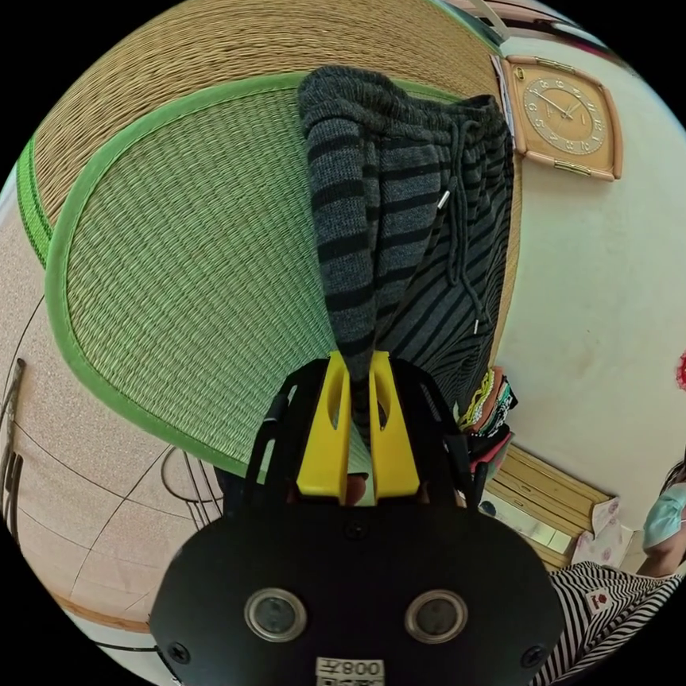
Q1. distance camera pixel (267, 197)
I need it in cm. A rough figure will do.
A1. 14 centimetres from the camera.

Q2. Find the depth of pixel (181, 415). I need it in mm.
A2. Around 150 millimetres.

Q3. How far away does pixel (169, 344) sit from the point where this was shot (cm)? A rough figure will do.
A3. 13 centimetres or so.

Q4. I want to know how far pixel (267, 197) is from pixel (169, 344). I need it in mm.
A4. It comes to 127 millimetres.

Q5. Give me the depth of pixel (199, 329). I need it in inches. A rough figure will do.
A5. Looks like 6 inches.

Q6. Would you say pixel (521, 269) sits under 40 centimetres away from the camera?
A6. no

